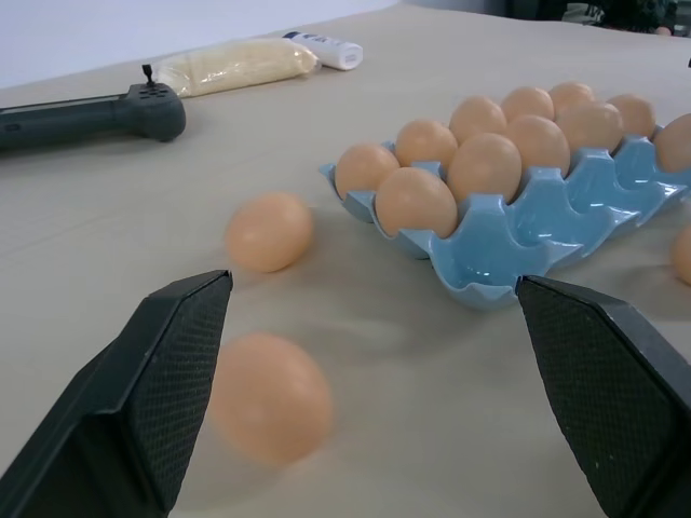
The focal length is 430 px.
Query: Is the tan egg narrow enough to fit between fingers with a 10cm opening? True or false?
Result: true
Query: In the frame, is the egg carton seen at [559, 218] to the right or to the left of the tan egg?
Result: right
